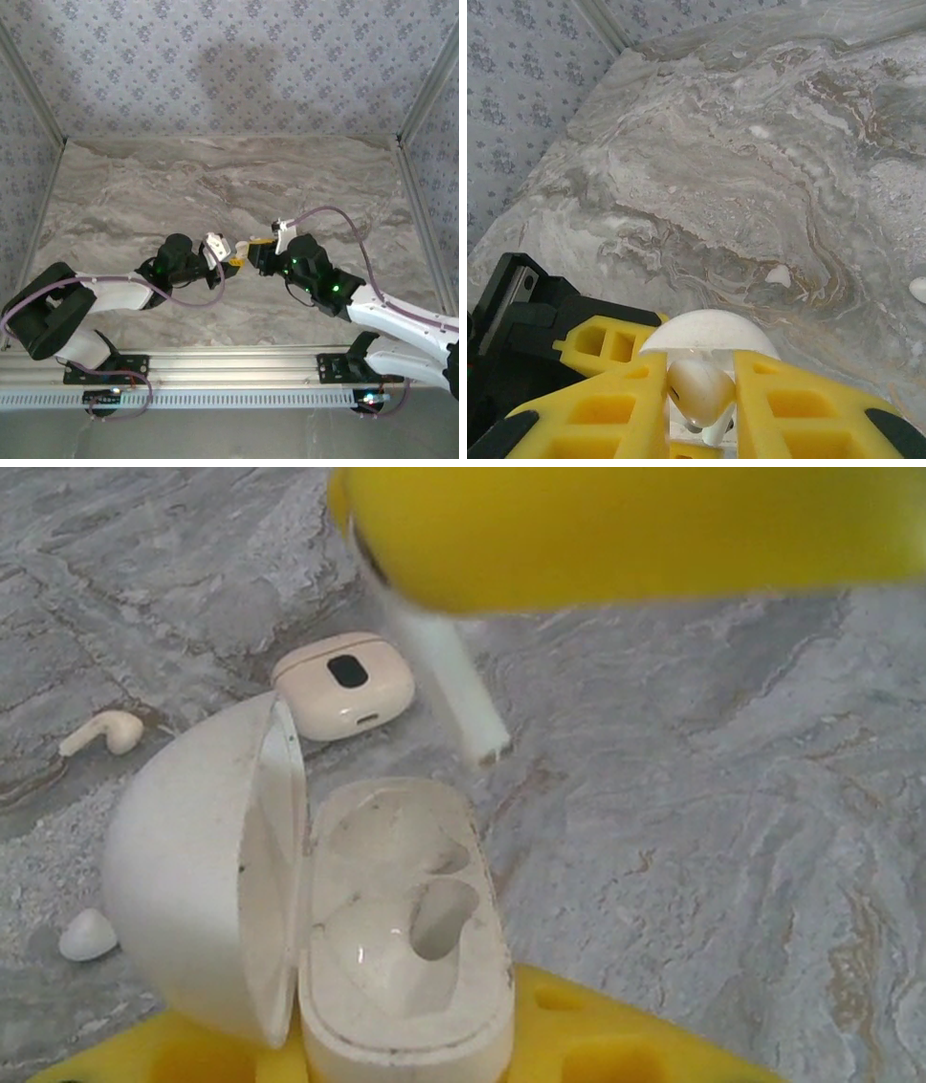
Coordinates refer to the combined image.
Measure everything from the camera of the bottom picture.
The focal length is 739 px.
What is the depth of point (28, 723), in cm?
30.0
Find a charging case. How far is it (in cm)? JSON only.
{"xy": [406, 959], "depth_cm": 6.6}
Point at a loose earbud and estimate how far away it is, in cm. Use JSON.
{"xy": [100, 730], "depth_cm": 28.0}
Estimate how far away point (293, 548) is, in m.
0.394
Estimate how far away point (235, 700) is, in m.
0.309
